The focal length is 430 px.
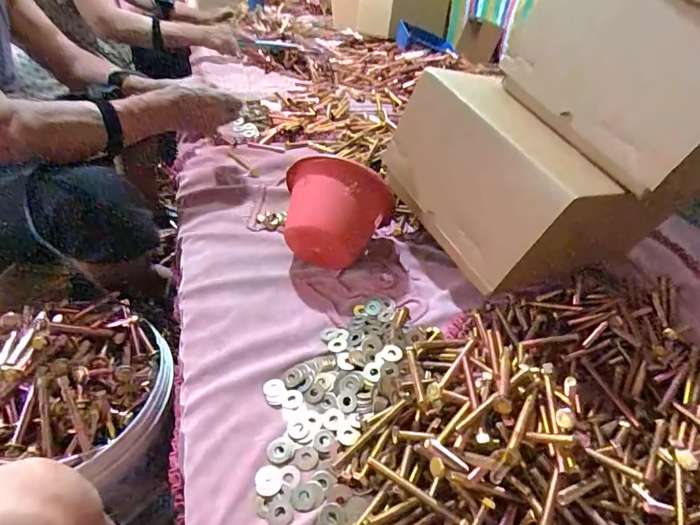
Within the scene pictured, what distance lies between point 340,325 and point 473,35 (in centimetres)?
135.7

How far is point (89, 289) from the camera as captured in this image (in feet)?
2.721

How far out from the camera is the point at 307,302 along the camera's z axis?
2.053 feet

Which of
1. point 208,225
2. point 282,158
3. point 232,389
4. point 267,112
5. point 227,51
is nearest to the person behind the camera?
point 232,389

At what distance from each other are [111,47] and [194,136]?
68.7 cm

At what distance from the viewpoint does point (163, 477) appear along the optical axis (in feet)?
2.182

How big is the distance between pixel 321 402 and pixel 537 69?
1.837 feet

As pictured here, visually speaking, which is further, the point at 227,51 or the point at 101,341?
the point at 227,51

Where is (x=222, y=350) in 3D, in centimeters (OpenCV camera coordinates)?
(-16.4, 11.3, 55.6)

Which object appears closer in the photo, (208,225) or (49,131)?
(49,131)

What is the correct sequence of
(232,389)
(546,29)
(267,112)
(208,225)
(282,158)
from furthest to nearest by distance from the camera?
(267,112) → (282,158) → (208,225) → (546,29) → (232,389)

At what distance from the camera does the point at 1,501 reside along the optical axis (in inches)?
13.76

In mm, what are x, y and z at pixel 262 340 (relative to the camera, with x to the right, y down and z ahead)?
(-116, 103, 569)

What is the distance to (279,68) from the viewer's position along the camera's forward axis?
126.8 centimetres

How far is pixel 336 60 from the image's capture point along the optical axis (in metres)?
1.392

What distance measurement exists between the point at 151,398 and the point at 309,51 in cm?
116.7

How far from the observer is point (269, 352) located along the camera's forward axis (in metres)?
0.558

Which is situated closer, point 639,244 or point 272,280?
point 272,280

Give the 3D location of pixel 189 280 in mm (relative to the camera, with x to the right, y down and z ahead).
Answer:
(-240, 27, 643)

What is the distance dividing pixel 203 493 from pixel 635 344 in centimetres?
56.4

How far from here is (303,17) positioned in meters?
1.781

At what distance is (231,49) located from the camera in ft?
4.281

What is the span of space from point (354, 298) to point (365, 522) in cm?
30.6
